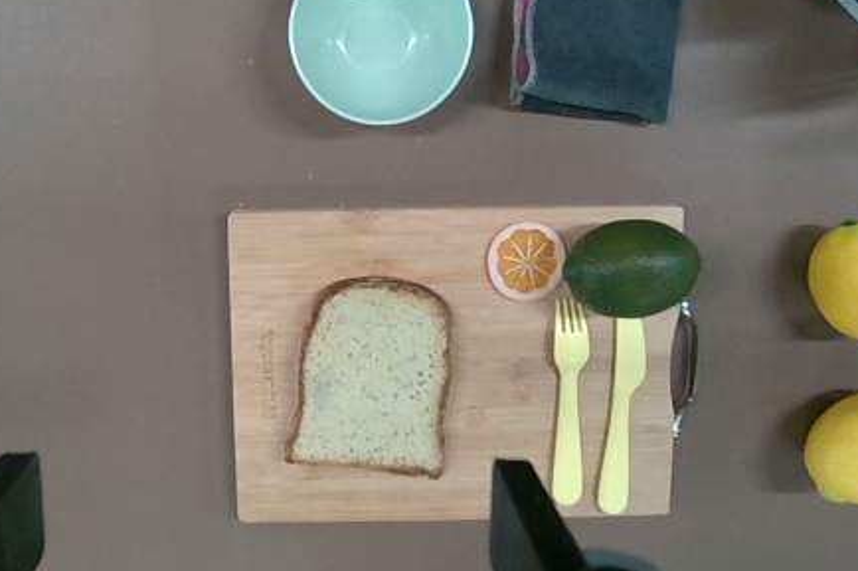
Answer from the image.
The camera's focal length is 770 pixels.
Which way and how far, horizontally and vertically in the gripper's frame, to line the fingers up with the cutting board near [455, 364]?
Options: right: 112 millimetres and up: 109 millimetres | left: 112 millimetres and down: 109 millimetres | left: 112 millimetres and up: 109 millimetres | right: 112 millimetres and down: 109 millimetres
right: 112 millimetres and down: 109 millimetres
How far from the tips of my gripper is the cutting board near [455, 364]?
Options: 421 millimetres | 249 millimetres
421 millimetres
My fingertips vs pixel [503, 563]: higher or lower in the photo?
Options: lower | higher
higher
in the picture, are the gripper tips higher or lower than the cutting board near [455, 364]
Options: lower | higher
lower
